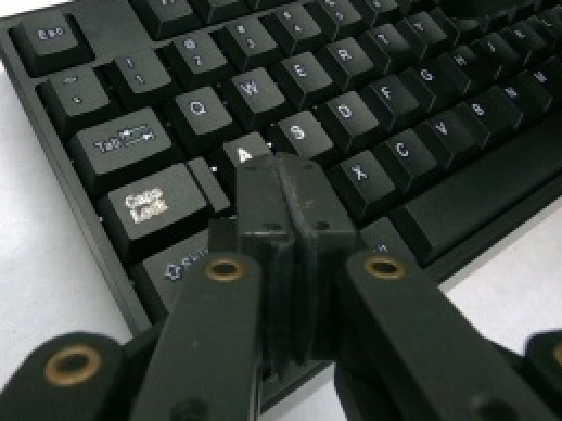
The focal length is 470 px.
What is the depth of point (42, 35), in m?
0.134
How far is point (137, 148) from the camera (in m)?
0.124
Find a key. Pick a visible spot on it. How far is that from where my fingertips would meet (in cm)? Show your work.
Where the fingertips would meet: pixel (276, 192), depth ≈ 11.4 cm
Key: pixel (120, 150), depth ≈ 12.3 cm
Ahead = object depth - fingertip depth = 12.3 - 11.4 = 0.9 cm
Right of the fingertips ≈ -4.0 cm
Down from the fingertips ≈ -1.0 cm
Straight-line distance = √(ahead² + right² + down²) = √(0.9² + (-4.0)² + (-1.0)²) = 4.2 cm
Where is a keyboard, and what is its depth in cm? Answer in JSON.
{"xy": [296, 53], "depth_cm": 15.6}
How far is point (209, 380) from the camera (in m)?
0.050
